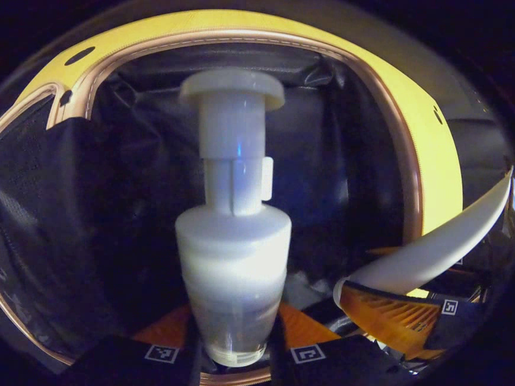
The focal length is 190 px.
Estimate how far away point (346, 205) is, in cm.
17.1
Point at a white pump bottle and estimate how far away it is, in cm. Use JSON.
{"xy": [234, 255], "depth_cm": 6.6}
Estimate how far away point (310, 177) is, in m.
0.163
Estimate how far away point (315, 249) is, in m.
0.175
